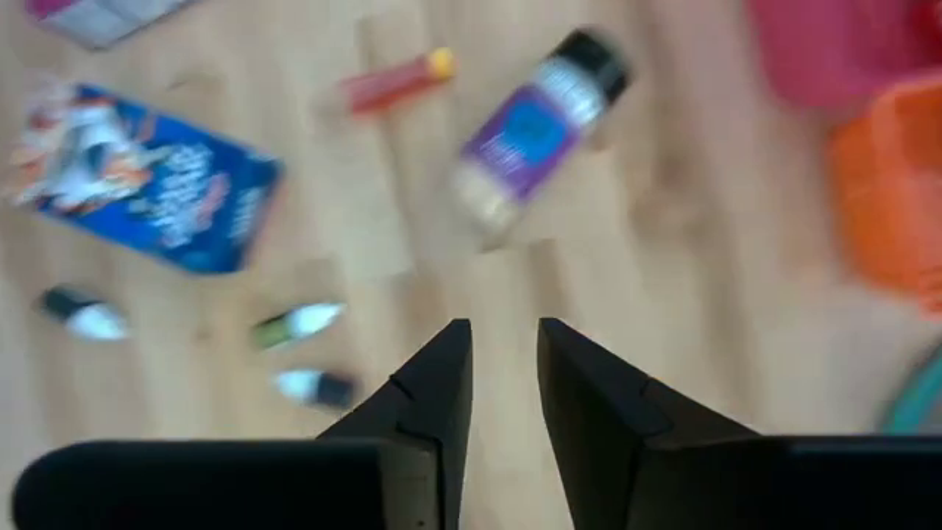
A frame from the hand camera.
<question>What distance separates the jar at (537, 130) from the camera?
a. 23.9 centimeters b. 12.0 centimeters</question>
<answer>a</answer>
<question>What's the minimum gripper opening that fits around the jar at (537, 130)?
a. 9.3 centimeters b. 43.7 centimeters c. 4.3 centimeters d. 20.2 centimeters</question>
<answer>c</answer>
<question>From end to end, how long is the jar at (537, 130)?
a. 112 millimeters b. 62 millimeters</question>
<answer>a</answer>
